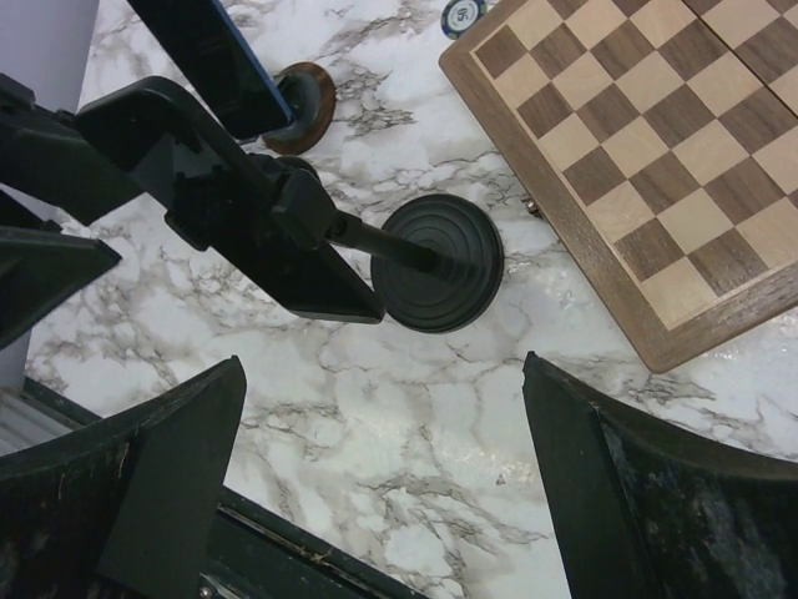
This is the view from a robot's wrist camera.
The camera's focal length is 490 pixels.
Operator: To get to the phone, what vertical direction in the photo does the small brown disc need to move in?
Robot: down
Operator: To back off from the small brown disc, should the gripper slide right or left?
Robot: right
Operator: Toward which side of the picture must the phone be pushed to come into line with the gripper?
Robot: right
